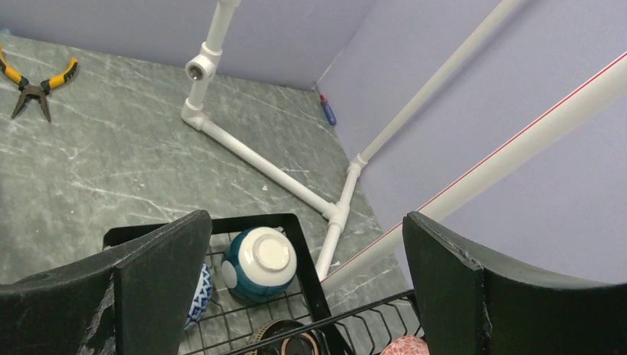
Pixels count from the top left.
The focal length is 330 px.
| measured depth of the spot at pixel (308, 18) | 31.1 inches |
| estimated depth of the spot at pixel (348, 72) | 35.1 inches |
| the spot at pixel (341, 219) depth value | 27.0 inches |
